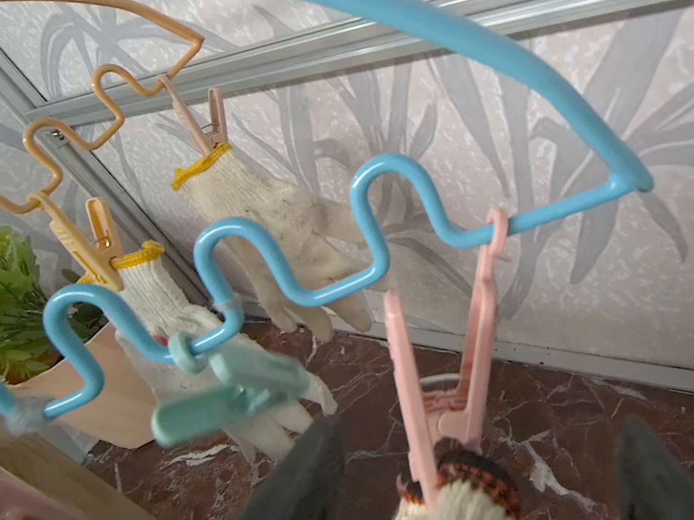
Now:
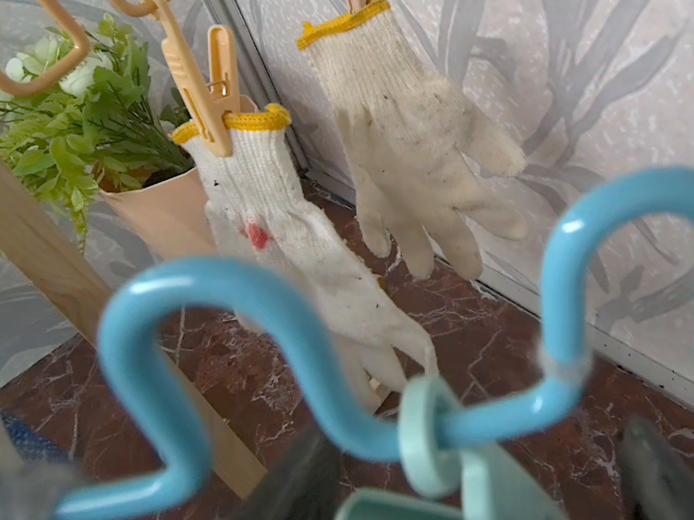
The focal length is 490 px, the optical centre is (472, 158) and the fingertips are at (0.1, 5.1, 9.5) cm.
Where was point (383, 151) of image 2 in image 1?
[257, 250]
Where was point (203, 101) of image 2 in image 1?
[92, 256]
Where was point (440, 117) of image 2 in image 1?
[293, 215]
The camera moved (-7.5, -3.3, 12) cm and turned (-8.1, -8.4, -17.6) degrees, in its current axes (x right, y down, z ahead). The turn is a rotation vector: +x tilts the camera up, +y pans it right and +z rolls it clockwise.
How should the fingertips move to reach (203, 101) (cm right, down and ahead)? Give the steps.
Same point in image 1: (92, 256)
Lens distortion: small, but non-square pixels can throw off triangulation
Depth by eye ≈ 23.1 cm
Right of the camera ≈ -12.7 cm
Down from the camera ≈ -2.5 cm
Offset = (right, down, depth) − fingertips = (-12.7, -2.5, 23.1) − (0.1, 5.1, 9.5) = (-12.8, -7.6, 13.6) cm
Is that point where the fingertips would close? no
